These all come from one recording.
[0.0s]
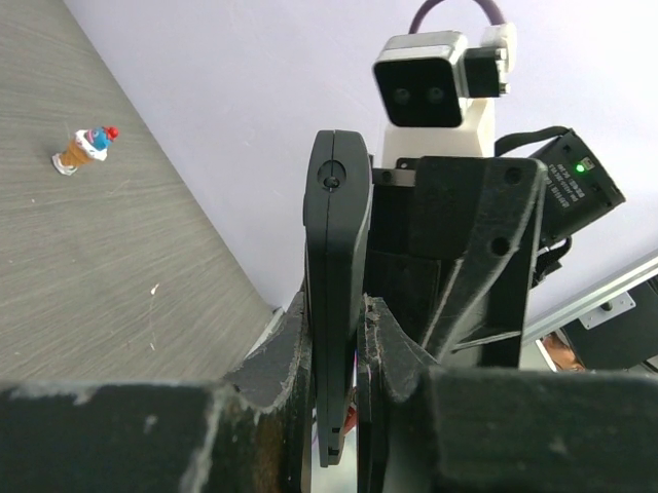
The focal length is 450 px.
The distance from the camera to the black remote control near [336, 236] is 9.3 cm.
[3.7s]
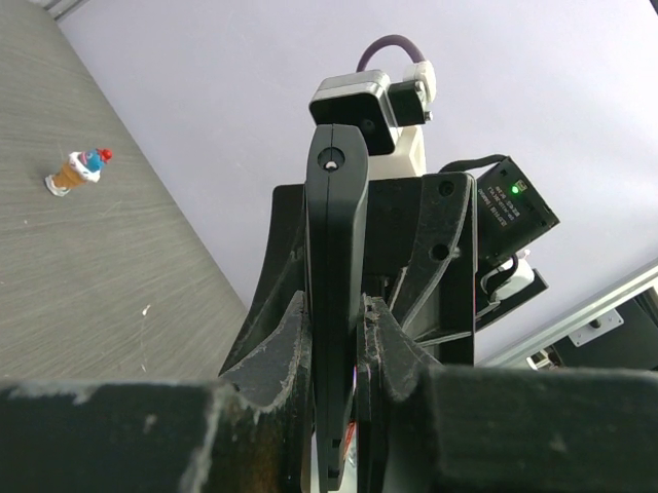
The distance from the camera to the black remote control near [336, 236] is 9.7 cm.
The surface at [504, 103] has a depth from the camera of 79.8 cm.
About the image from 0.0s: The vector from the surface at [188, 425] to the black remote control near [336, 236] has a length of 6.3 cm.
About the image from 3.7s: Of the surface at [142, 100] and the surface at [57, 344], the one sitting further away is the surface at [142, 100].
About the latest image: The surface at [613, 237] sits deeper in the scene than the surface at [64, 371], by 40.5 cm.
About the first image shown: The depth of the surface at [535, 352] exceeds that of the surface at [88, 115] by 27.5 cm.
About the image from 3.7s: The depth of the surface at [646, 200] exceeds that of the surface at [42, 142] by 22.7 cm.
